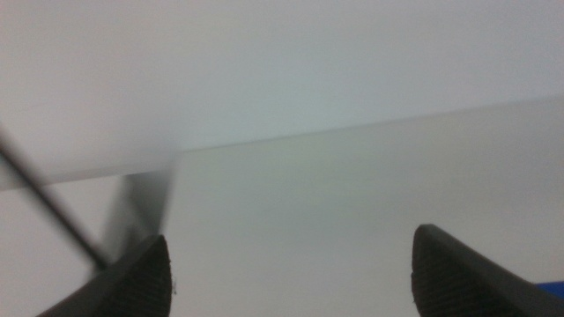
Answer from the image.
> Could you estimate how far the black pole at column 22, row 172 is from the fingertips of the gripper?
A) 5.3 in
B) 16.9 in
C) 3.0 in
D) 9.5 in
B)
